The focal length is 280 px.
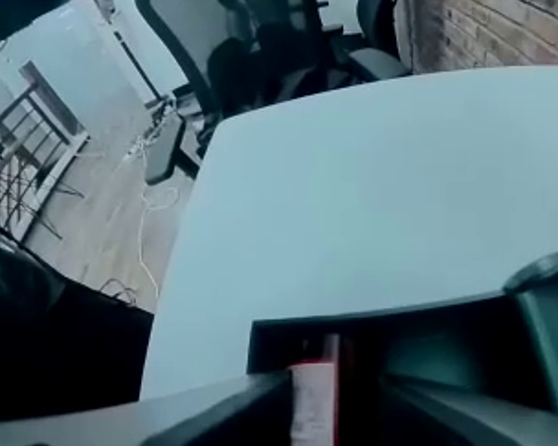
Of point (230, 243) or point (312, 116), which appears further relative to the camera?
point (312, 116)

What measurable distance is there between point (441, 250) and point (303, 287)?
9.5 centimetres

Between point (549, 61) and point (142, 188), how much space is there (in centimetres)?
239.7

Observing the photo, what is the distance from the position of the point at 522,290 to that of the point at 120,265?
6.459ft

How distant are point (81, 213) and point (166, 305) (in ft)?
9.179

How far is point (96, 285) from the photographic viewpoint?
1.686 m

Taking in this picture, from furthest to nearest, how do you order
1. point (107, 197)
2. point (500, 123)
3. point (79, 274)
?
point (107, 197) > point (79, 274) > point (500, 123)

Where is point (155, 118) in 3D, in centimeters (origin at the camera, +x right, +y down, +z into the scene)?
(-130.4, -108.0, 278.8)

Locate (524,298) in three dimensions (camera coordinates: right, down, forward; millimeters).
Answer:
(85, 26, 72)

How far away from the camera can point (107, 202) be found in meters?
2.276

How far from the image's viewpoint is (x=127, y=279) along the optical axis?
62.17 inches

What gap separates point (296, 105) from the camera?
33.3cm

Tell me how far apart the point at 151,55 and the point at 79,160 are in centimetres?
166.5

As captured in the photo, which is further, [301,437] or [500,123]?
[500,123]

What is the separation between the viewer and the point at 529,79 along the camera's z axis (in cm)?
22.8

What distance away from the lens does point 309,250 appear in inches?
7.74

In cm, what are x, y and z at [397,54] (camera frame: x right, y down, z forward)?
(54.2, -83.7, 116.2)

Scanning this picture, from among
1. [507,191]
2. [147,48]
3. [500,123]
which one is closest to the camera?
[507,191]

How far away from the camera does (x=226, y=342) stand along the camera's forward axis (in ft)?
0.582

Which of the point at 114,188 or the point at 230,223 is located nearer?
the point at 230,223

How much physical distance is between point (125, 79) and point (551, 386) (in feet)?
13.167

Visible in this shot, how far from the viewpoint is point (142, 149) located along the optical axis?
260.2cm

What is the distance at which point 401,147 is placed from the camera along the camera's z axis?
227 millimetres
